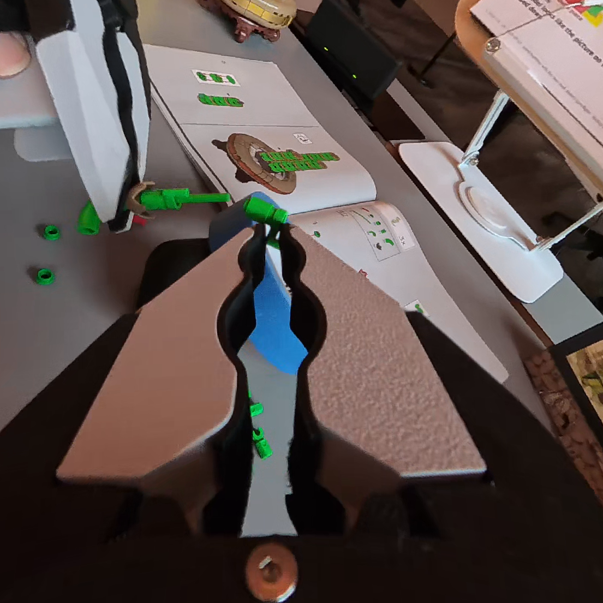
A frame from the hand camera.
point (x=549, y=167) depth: 141 in.
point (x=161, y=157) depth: 11 in.
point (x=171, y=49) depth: 14 in.
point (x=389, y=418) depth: 3 in.
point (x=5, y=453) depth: 3 in.
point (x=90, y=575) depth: 2 in.
